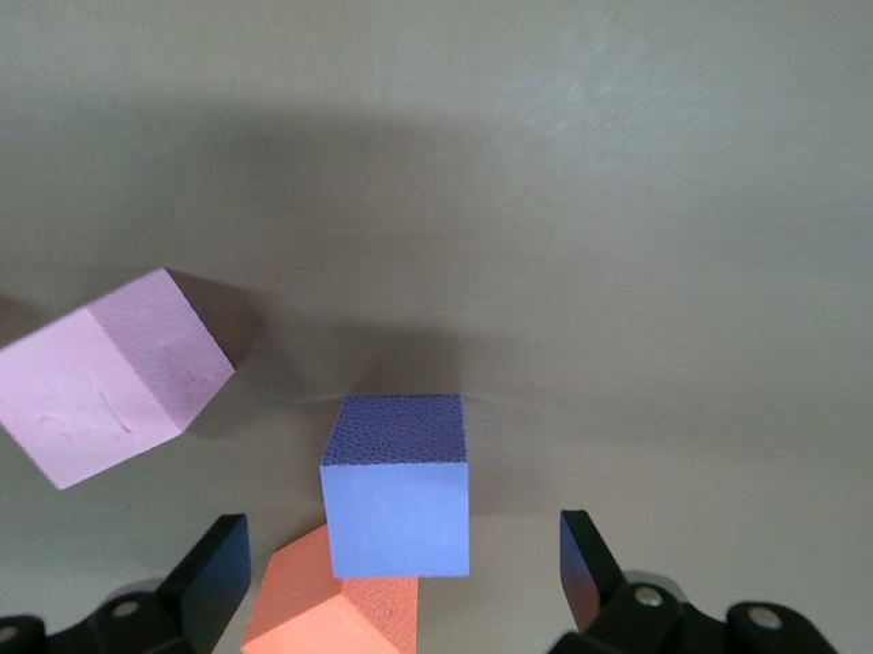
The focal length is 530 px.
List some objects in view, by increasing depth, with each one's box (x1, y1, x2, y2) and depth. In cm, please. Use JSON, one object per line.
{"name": "pink cube", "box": [0, 268, 233, 489], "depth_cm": 19.8}
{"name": "blue cube", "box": [321, 395, 469, 579], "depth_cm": 21.4}
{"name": "orange block", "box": [241, 526, 417, 654], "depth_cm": 24.4}

